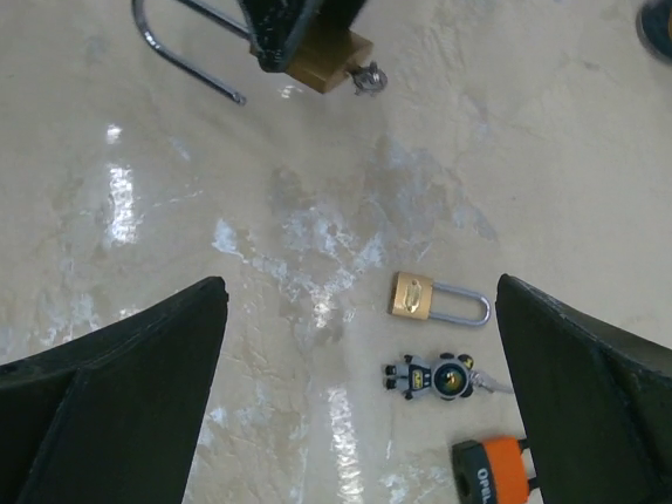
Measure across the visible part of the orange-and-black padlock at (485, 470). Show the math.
Physical size ≈ 4.7 cm
Edge pixels: (453, 470), (526, 470)
Size in pixels = 526 - 453 = 73 px
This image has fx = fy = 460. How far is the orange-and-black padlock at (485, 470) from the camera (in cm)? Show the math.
Distance = focal length × physical size / size in pixels = 460 × 4.7 / 73 = 29.6 cm
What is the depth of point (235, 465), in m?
0.280
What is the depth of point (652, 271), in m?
0.373
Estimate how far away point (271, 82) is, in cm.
33.7
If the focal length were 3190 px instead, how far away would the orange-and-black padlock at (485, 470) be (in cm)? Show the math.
Distance = focal length × physical size / size in pixels = 3190 × 4.7 / 73 = 205.4 cm
